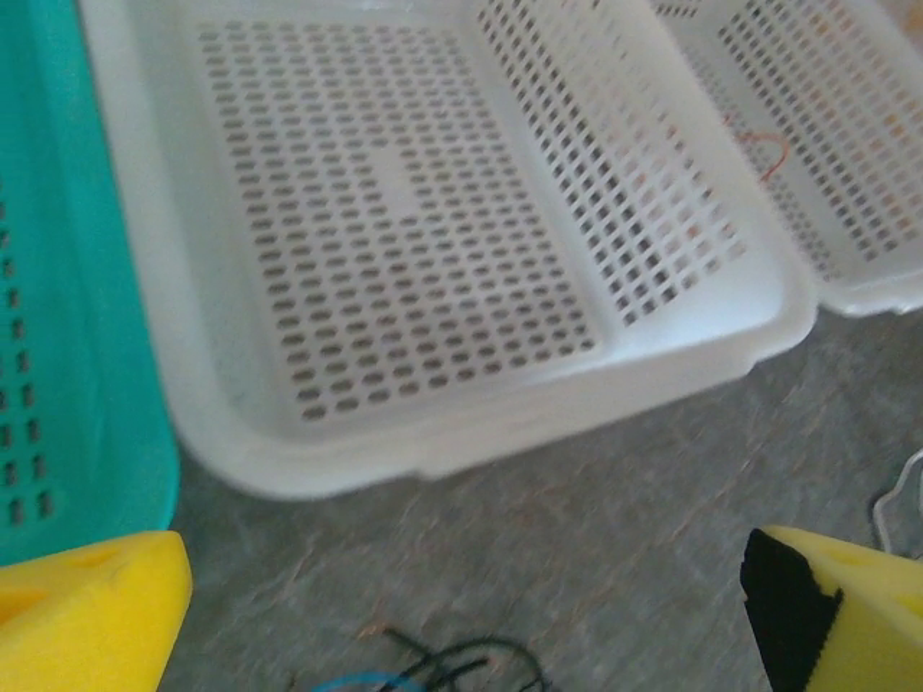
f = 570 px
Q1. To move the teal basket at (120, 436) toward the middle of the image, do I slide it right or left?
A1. right

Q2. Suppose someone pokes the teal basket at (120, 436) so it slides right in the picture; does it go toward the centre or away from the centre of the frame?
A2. toward the centre

